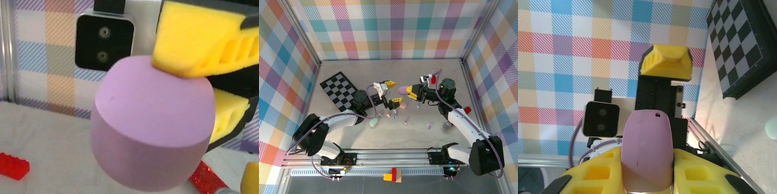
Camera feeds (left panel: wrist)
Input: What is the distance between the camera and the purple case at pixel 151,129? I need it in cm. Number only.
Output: 8.2
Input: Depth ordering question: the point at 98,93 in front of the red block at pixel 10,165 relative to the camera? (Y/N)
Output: Y.
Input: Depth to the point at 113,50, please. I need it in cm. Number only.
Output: 19.5
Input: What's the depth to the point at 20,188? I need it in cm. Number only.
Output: 46.4
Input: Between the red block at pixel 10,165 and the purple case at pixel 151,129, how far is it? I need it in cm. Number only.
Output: 46.9
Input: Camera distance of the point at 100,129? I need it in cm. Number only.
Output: 8.6
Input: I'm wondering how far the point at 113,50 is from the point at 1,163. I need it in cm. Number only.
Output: 39.3
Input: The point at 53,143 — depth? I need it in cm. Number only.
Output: 59.4
